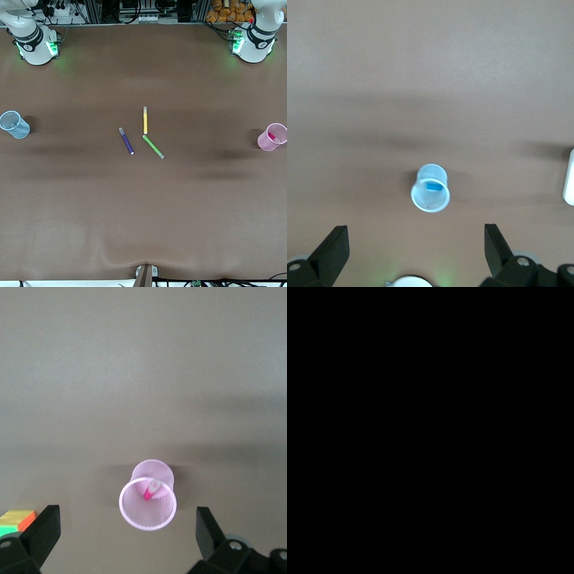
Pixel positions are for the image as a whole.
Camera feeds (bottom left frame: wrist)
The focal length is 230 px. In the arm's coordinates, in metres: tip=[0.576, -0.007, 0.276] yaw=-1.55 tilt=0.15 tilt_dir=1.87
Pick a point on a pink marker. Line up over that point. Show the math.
Pink marker: pixel (149, 492)
Where the gripper would land: (159, 446)
Offset right in the image ≈ -0.019 m
Offset up in the image ≈ -0.090 m
Image right, in the arm's axes = (cos(yaw), sin(yaw)) = (cos(-1.55), sin(-1.55)) = (0.021, -1.000)
Image up, in the arm's axes = (-sin(yaw), cos(yaw)) = (1.000, 0.021)
Move = offset right × image right + offset up × image up = -0.019 × (0.021, -1.000) + (-0.090) × (1.000, 0.021) = (-0.090, 0.017) m
Target = tip + move = (0.576, -0.007) + (-0.090, 0.017) = (0.486, 0.010) m
Distance to move = √((-0.090)² + 0.017²) = 0.092 m
Lined up before moving (within 0.02 m)? 0.092 ≥ 0.02, so no
